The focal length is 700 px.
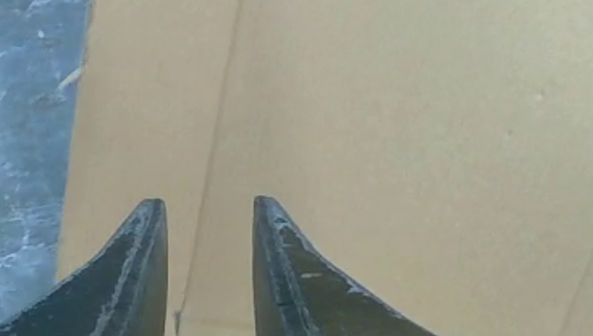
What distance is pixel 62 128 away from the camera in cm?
35.5

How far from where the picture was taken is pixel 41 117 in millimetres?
355

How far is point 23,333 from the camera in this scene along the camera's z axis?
0.080 meters

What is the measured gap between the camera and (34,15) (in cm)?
38.7

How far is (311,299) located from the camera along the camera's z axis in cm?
9.5

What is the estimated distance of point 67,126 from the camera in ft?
1.171

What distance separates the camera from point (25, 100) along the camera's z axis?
0.357 meters
